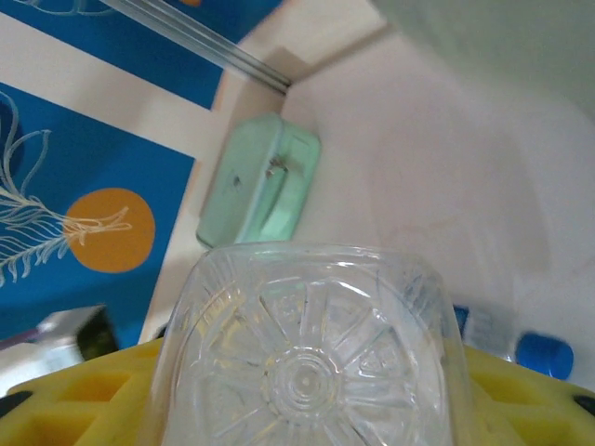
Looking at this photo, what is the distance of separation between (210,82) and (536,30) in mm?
601

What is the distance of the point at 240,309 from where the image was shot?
77 millimetres

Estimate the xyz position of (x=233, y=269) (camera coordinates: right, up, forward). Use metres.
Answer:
(-0.014, -0.010, 0.081)

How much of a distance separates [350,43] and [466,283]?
1.625 feet

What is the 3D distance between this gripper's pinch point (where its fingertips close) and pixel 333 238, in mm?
427

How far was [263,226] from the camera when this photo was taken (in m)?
0.569

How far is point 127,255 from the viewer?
698 millimetres

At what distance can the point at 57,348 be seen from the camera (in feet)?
0.707

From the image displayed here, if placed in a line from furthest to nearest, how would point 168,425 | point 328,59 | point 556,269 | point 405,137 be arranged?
1. point 328,59
2. point 405,137
3. point 556,269
4. point 168,425

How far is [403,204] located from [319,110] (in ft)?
1.011

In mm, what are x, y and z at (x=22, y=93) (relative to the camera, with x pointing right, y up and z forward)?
(-451, 214, 597)

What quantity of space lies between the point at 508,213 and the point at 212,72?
65.8 centimetres

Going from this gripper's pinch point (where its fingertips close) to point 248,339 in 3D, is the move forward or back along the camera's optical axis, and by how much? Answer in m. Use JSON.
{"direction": "back", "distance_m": 0.020}

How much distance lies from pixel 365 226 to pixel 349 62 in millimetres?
318

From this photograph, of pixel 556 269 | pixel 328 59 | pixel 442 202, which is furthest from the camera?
pixel 328 59

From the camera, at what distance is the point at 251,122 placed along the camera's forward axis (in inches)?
26.13

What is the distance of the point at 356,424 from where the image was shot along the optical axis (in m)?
0.065

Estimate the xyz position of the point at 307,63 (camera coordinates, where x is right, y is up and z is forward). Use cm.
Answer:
(2.4, 33.0, 75.4)

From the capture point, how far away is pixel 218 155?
789 mm

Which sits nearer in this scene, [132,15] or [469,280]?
[469,280]

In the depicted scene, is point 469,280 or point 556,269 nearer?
point 556,269

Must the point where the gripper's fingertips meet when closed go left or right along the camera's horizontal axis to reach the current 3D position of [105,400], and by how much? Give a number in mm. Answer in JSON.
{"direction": "left", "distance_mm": 39}

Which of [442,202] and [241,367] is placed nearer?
[241,367]

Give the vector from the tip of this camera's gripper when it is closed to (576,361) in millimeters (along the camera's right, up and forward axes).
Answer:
(194, -63, 158)

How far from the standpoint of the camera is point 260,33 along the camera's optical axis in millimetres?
699

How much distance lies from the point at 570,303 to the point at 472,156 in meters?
0.165

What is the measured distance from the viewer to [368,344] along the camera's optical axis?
0.074 m
